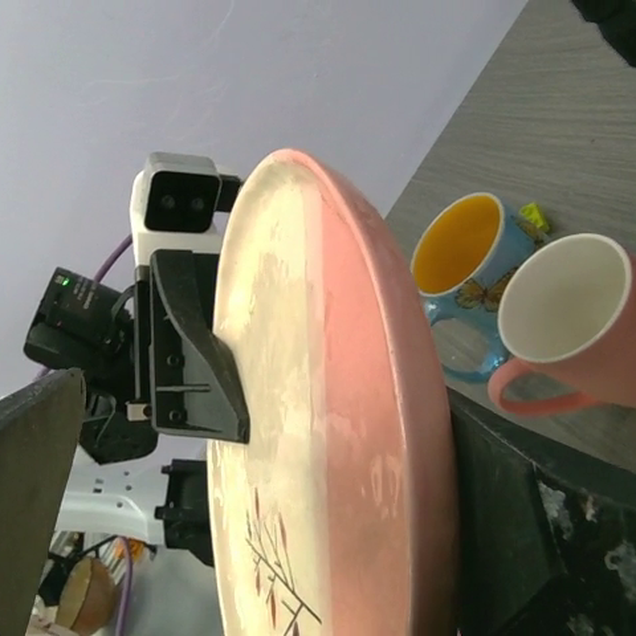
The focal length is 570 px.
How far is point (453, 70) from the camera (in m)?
0.76
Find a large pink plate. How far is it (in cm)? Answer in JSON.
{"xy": [334, 493], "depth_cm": 15.4}
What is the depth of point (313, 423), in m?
0.17
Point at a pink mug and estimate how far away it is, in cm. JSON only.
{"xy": [627, 323], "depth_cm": 29.2}
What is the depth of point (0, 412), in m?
0.11
